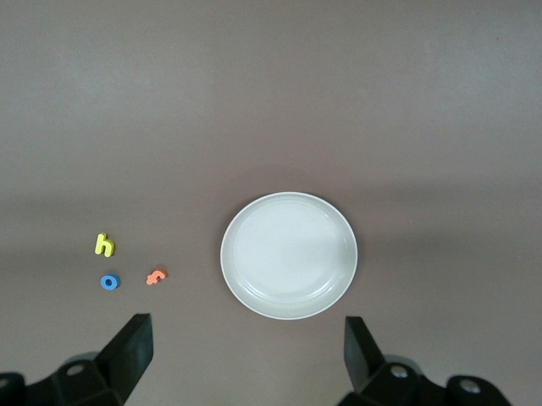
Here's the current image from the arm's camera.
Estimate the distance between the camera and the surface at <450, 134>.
456 mm
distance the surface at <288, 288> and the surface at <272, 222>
109 mm
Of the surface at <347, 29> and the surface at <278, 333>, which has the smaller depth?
the surface at <347, 29>
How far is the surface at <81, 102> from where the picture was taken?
446 mm
